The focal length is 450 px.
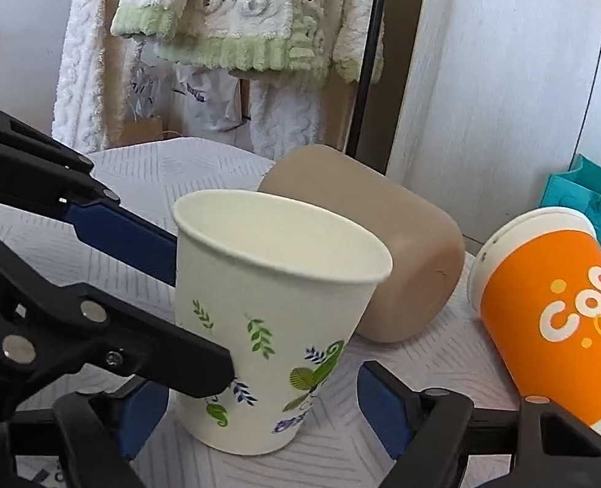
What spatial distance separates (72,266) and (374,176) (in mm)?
178

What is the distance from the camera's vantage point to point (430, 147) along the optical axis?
86.9 cm

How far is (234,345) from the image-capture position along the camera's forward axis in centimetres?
12.9

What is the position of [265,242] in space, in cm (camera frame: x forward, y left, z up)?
(15.2, 1.2, 0.0)

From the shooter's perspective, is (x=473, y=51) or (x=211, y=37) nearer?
(x=211, y=37)

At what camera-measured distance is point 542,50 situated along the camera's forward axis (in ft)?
2.245

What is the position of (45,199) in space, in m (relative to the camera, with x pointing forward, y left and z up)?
(0.149, 0.093, 0.018)

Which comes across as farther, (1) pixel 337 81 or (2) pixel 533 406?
(1) pixel 337 81

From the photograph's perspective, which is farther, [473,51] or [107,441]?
[473,51]

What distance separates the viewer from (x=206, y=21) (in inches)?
25.63

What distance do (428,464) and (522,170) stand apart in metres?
0.826

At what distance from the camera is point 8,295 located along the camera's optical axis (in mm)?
86

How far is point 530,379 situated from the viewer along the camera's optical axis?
0.188 m

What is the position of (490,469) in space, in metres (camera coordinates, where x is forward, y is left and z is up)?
(0.158, -0.080, -0.090)

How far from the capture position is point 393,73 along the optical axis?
105.9 cm

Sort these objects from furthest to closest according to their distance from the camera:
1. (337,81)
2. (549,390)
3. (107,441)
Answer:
(337,81) → (549,390) → (107,441)

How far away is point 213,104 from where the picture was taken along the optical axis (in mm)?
1243

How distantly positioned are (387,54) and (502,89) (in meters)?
0.362

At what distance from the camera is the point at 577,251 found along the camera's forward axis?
0.203 meters

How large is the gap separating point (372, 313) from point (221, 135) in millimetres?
1228

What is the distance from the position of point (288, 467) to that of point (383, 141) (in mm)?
1130

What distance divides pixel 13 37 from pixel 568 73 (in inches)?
55.67

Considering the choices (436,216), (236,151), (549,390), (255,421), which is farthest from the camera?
(236,151)
